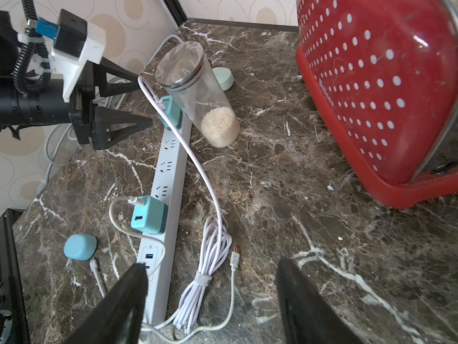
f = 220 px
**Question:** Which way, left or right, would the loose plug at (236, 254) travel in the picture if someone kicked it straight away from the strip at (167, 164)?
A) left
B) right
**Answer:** B

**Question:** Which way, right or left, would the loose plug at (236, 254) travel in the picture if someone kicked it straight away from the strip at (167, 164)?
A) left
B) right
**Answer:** B

